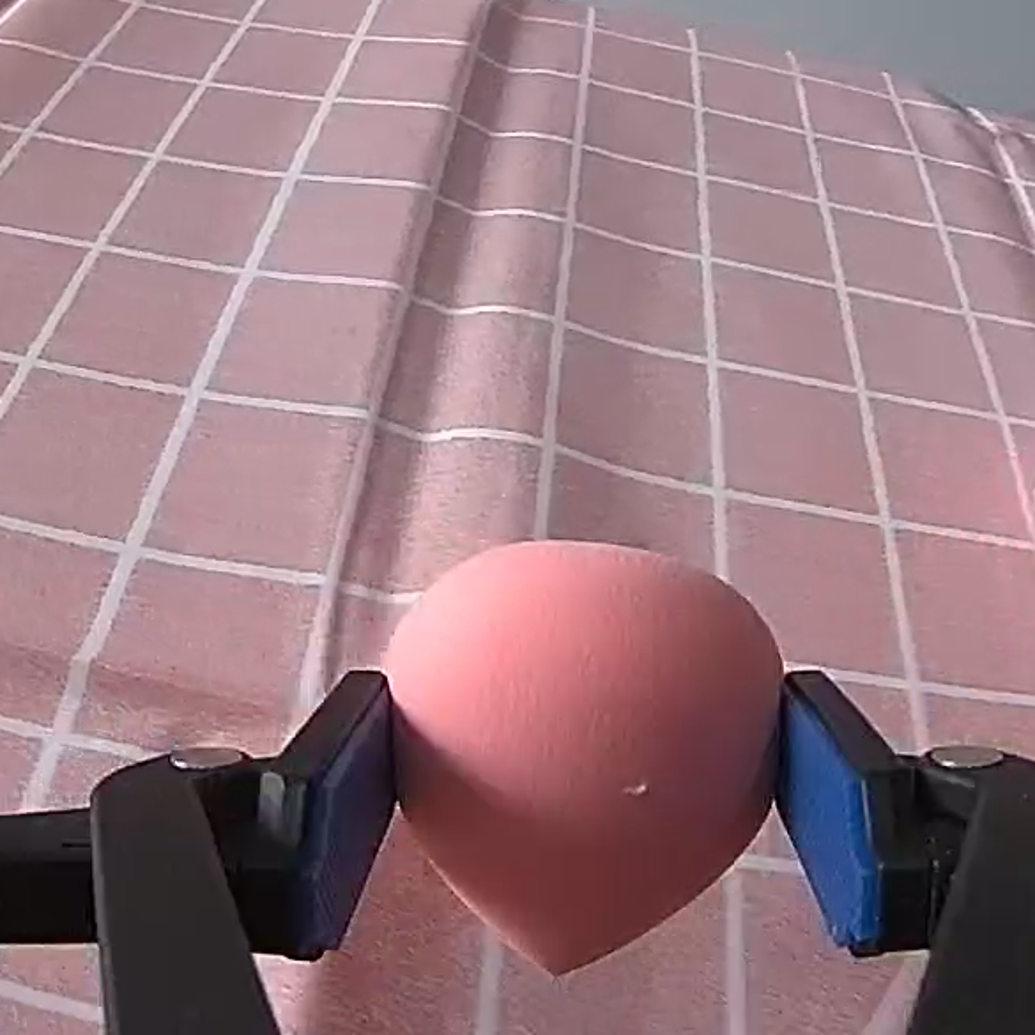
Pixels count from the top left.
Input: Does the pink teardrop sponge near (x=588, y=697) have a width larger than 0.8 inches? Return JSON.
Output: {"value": true}
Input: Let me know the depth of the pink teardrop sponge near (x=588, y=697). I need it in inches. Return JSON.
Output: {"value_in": 5.3}
